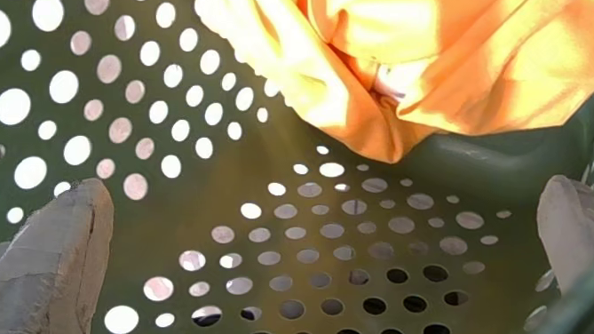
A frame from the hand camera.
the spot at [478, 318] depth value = 0.277 m
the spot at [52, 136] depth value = 0.261 m
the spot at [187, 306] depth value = 0.282 m
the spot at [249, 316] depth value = 0.289 m
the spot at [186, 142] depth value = 0.338 m
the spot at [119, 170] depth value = 0.298 m
